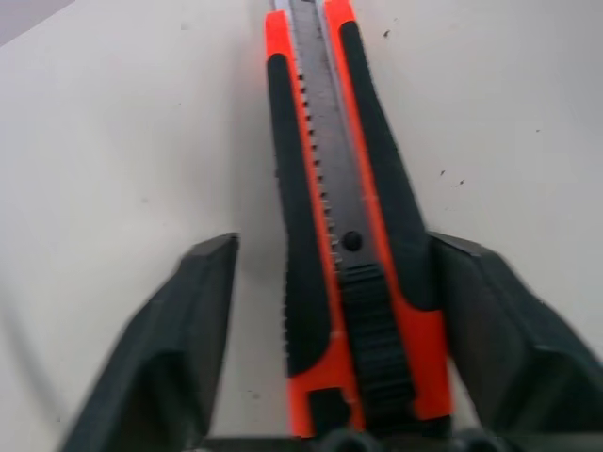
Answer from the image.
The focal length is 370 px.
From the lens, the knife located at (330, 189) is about 96 mm away.
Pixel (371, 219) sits 92 mm from the camera.
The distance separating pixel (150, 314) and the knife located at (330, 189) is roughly 52 mm.
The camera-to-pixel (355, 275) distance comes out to 87 mm.
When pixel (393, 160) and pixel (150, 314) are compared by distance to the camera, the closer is pixel (150, 314).
